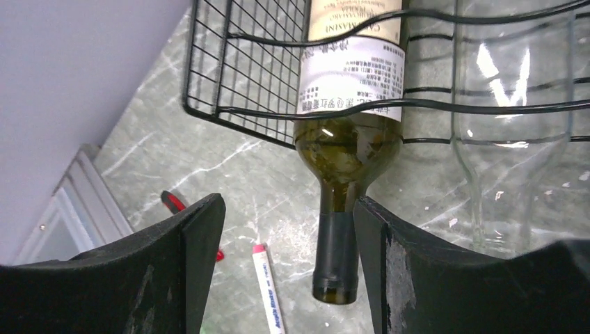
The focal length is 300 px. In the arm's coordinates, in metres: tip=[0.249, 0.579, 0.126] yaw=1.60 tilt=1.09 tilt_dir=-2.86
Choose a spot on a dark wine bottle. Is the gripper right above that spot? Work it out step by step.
Dark wine bottle: pixel (351, 72)
Where the gripper would land: (327, 206)
Gap right in the picture ≈ 0.024 m
Gap up in the picture ≈ 0.077 m
Picture right, in the arm's axes = (cos(yaw), sin(yaw)) = (cos(1.60), sin(1.60)) = (-0.029, 1.000)
Picture up, in the arm's axes = (-sin(yaw), cos(yaw)) = (-1.000, -0.029)
Move = gap right * picture right + gap up * picture up = 0.024 * (-0.029, 1.000) + 0.077 * (-1.000, -0.029) = (-0.078, 0.022) m
New position = tip + move = (0.249, 0.579) + (-0.078, 0.022) = (0.171, 0.601) m
Length of the move = sqrt((-0.078)^2 + 0.022^2) = 0.081 m
Lined up (within 0.02 m)? 0.081 >= 0.02, so no
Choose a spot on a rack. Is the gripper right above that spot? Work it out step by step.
Rack: pixel (242, 55)
Where the gripper would land: (327, 206)
Gap right in the picture ≈ -0.114 m
Gap up in the picture ≈ 0.161 m
Picture right, in the arm's axes = (cos(yaw), sin(yaw)) = (cos(1.60), sin(1.60)) = (-0.029, 1.000)
Picture up, in the arm's axes = (-sin(yaw), cos(yaw)) = (-1.000, -0.029)
Move = gap right * picture right + gap up * picture up = -0.114 * (-0.029, 1.000) + 0.161 * (-1.000, -0.029) = (-0.158, -0.119) m
New position = tip + move = (0.249, 0.579) + (-0.158, -0.119) = (0.091, 0.460) m
Length of the move = sqrt((-0.158)^2 + (-0.119)^2) = 0.198 m
Lined up (within 0.02 m)? 0.198 >= 0.02, so no
